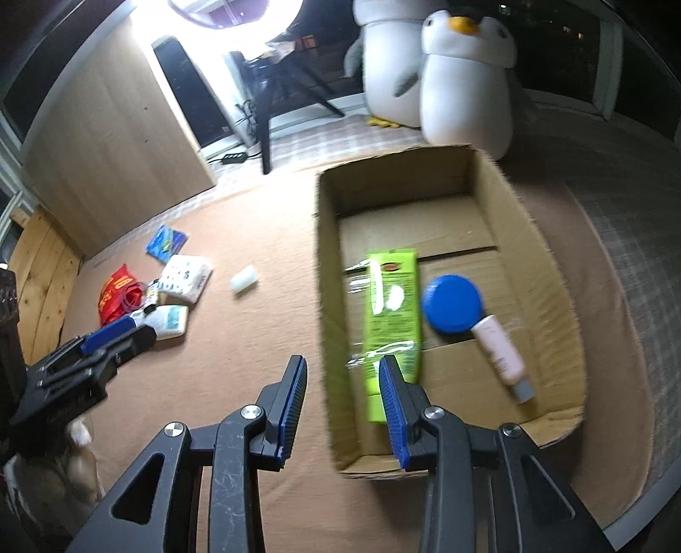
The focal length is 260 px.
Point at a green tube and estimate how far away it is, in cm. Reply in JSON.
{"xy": [391, 319], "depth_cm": 20.3}
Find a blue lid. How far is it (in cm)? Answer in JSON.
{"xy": [452, 302], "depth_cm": 19.8}
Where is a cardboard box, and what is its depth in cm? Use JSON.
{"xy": [447, 204], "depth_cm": 25.5}
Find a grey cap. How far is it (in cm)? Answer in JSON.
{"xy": [523, 390], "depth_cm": 15.0}
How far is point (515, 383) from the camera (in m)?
0.15
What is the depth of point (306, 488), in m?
0.18
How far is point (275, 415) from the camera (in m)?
0.08
